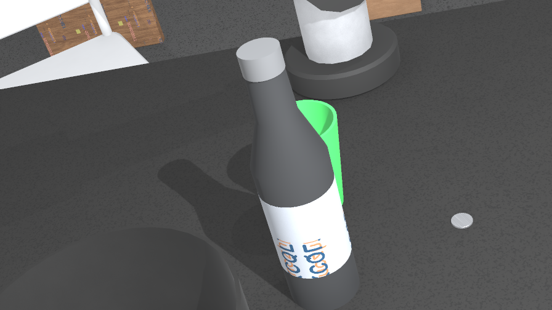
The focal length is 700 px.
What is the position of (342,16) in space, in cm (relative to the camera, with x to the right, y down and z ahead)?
(7.6, -15.8, 80.0)

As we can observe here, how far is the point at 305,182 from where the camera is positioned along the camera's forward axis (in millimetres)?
501

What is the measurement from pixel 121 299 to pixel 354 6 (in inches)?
16.10

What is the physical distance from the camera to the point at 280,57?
46.7 cm

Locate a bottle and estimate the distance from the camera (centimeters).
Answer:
[296, 186], 50.1 centimeters

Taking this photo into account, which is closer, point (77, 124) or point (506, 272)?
point (506, 272)

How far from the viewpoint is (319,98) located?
2.747ft

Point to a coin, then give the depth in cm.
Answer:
[461, 220], 62.1 cm

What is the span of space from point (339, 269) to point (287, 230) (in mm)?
61

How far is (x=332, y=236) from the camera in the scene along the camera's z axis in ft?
1.764

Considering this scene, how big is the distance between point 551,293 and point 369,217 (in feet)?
0.581

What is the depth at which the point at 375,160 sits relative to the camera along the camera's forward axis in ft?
2.373

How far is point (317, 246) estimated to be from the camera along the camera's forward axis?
21.08 inches

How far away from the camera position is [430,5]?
8.861 ft

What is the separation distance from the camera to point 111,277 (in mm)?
563

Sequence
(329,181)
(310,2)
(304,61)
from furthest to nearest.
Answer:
(304,61) > (310,2) > (329,181)

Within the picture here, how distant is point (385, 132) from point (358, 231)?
0.154 meters

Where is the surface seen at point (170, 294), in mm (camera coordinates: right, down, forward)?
(-87, 115, 576)

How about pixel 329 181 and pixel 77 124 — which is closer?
pixel 329 181
